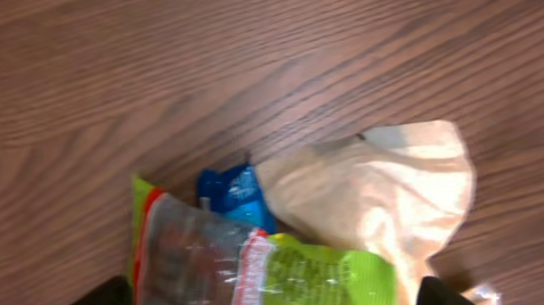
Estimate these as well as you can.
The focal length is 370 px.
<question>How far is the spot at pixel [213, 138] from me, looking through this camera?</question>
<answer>27.1 centimetres</answer>
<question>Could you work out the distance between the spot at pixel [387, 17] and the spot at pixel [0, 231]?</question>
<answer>32.3 centimetres</answer>
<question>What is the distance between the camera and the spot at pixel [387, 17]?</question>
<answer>28.2 centimetres</answer>
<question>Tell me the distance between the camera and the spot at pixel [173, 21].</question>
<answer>27.3 centimetres</answer>
